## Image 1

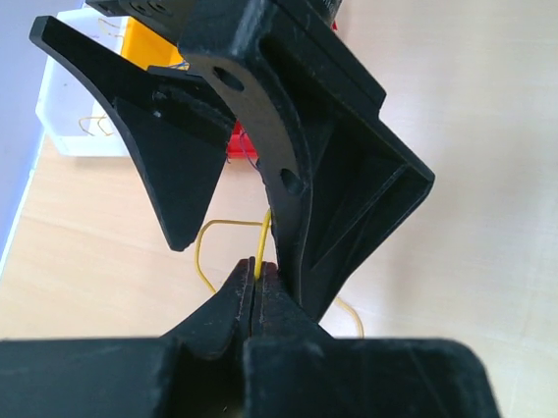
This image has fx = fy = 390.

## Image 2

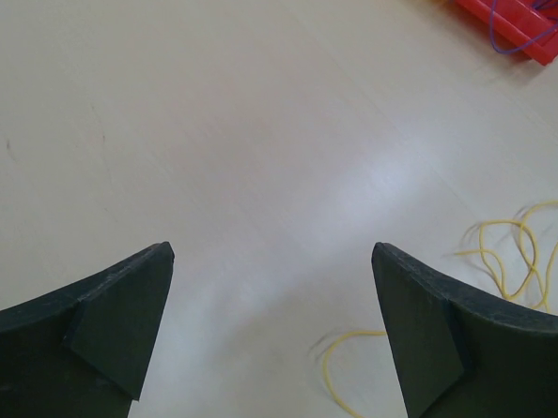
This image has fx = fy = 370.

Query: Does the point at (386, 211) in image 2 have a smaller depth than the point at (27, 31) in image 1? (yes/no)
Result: Yes.
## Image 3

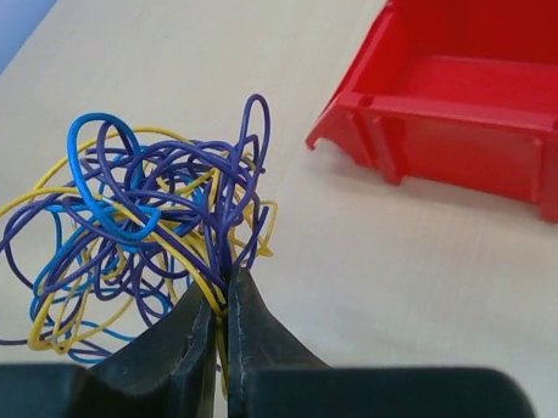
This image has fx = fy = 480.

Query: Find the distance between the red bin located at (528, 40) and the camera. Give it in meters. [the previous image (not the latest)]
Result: About 0.319 metres.
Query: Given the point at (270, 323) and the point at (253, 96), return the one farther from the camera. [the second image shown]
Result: The point at (253, 96).
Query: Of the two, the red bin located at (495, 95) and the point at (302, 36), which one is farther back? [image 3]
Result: The point at (302, 36).
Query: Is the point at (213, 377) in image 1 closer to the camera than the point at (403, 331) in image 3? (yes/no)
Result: Yes.
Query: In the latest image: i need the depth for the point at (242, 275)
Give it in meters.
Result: About 0.135 metres.
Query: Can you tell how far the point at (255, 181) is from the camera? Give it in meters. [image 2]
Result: About 0.310 metres.
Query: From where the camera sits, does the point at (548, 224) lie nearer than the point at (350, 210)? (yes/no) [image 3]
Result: Yes.
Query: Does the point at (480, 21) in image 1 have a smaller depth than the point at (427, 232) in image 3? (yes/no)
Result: No.
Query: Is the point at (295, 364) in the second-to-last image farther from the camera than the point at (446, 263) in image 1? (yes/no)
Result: No.
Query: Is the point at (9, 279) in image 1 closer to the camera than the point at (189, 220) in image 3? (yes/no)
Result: No.
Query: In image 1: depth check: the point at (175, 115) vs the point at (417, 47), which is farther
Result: The point at (417, 47).
